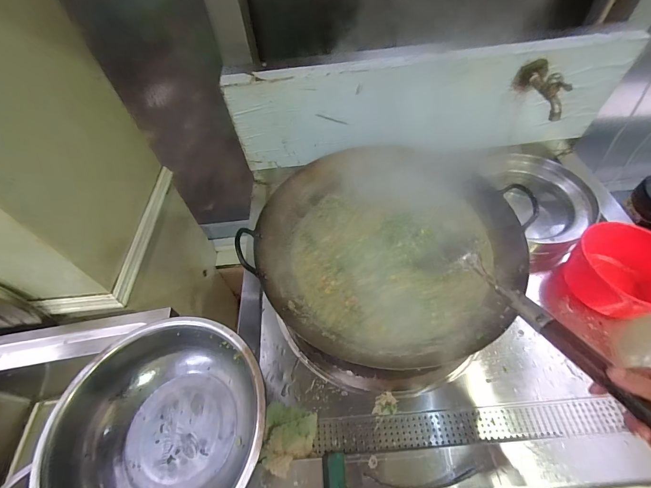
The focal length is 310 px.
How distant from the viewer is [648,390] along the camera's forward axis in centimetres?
30.2

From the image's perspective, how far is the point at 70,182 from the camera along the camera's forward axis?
2.250ft

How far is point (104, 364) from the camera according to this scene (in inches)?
21.50

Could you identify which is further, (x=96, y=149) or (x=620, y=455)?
(x=96, y=149)

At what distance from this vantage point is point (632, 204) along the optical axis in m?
0.80

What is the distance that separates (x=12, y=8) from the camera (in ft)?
1.93

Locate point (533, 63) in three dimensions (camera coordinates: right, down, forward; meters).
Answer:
(0.475, -0.412, 0.717)

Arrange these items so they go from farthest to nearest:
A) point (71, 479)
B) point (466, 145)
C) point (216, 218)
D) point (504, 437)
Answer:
1. point (216, 218)
2. point (466, 145)
3. point (504, 437)
4. point (71, 479)

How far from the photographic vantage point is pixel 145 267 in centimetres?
85.5

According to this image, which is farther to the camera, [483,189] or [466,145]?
[466,145]

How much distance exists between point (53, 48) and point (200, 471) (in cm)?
88.6

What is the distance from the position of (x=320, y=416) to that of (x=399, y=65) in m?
0.76

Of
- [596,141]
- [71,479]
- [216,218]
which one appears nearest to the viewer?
[71,479]

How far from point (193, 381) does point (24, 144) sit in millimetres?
550

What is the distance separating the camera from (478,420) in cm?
58.8

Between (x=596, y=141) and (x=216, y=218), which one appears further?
(x=216, y=218)

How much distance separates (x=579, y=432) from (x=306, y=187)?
2.216ft

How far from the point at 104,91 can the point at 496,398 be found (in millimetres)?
1118

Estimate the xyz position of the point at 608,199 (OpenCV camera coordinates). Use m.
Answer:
(0.761, -0.120, 0.844)

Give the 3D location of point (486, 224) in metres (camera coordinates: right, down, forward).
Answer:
(0.326, -0.040, 0.634)

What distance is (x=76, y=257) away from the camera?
670 mm

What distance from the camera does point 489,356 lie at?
0.65 meters

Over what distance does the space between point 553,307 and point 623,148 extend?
974 mm
